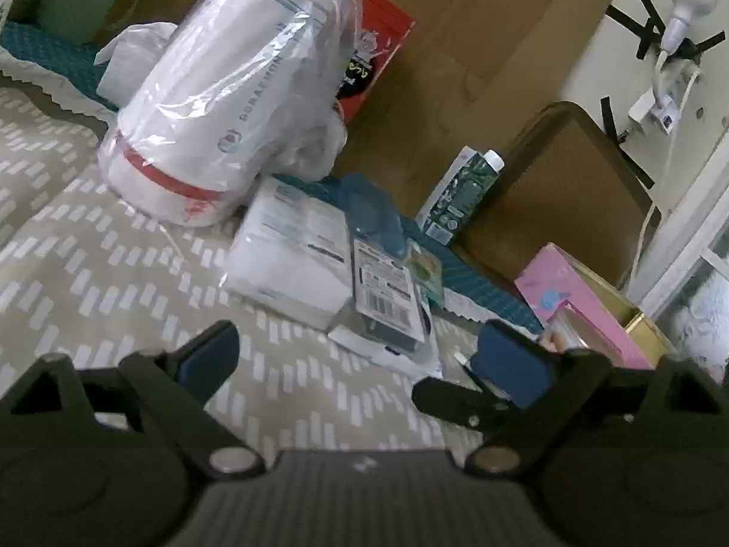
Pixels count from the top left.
**Exceeds 5.5 inches in width: the white tissue pack @ (x=288, y=258)?**
no

**Tell me the distance between the camera and the pink box. Use inches. Leave out the unit.**
19.4

**What's the distance between the pink box @ (x=550, y=285) and the white tissue pack @ (x=288, y=258) (inches)? Leave out the unit.**
15.3

**What depth does the camera see the white tissue pack @ (x=288, y=258) at (inches)? Leave out the unit.**
8.1

